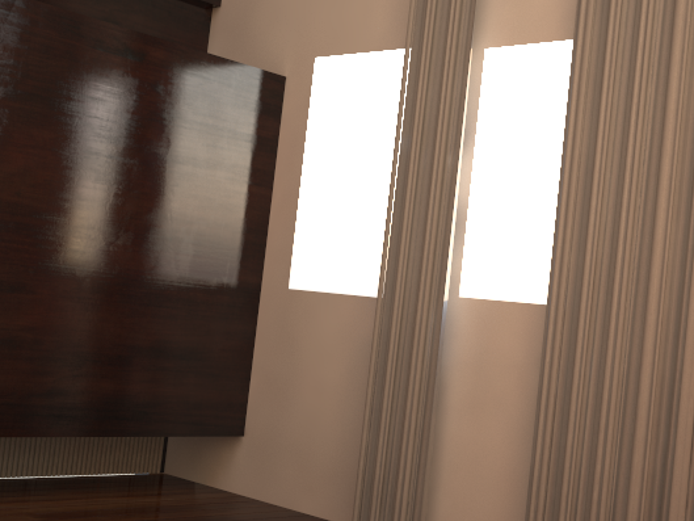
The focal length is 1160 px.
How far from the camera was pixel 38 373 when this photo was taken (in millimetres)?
4904

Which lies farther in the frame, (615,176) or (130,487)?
(130,487)

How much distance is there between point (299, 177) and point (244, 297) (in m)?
0.64

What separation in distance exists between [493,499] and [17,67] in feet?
8.49

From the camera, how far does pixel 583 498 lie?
169 inches

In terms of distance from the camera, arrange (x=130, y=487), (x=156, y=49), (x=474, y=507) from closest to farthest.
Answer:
(x=474, y=507) → (x=156, y=49) → (x=130, y=487)

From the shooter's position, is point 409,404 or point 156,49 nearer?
point 409,404

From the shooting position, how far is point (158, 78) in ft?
17.2

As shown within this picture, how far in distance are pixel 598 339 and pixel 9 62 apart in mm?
2580

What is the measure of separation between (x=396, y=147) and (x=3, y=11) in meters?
1.71

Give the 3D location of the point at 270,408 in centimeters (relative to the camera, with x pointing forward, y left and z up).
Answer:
(560, 36, -71)

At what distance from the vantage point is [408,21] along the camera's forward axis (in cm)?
509

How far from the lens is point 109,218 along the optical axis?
5.11 m

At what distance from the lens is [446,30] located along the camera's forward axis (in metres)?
4.99

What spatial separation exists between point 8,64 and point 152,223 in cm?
96

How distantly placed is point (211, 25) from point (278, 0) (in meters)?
0.53

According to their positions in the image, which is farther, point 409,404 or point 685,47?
point 409,404

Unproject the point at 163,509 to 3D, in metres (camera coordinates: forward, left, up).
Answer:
(5.10, 0.79, -1.08)

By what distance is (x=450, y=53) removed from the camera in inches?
193

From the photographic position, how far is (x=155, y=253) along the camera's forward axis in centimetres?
529

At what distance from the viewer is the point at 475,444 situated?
472 cm

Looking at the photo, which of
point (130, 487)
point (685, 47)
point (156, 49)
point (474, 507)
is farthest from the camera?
point (130, 487)

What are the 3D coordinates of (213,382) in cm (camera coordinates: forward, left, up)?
(556, 63, -58)
